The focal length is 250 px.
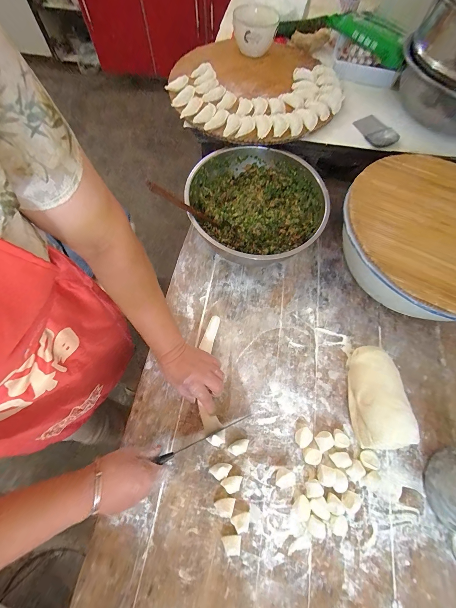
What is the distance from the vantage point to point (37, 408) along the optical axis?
39.4 cm

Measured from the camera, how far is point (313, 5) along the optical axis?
908 mm

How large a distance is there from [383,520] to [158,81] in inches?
97.96

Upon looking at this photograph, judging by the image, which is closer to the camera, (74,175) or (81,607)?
(74,175)

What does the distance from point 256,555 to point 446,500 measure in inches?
12.18

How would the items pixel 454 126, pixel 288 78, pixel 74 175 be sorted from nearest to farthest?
pixel 74 175
pixel 454 126
pixel 288 78

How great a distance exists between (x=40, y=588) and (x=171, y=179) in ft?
6.534

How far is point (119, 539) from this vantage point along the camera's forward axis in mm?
402

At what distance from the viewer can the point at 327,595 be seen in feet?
1.266

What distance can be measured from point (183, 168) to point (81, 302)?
1.548 metres

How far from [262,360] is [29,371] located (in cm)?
38.3

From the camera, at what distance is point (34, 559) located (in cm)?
89.3

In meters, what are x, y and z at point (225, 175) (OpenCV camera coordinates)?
(-0.006, -0.323, 0.640)

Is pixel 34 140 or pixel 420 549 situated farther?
pixel 420 549

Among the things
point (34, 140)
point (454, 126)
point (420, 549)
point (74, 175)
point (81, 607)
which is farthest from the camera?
point (454, 126)

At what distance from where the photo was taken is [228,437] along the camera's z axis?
0.469 meters

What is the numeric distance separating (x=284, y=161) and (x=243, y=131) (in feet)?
0.383

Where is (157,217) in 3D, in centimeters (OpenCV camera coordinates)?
(-43.2, -53.2, 156.6)

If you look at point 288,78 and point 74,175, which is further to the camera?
point 288,78

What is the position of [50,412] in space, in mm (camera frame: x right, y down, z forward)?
(-298, 182, 427)

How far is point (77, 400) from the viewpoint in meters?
0.481

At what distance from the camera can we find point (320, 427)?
472 millimetres

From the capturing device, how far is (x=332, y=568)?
0.398 metres
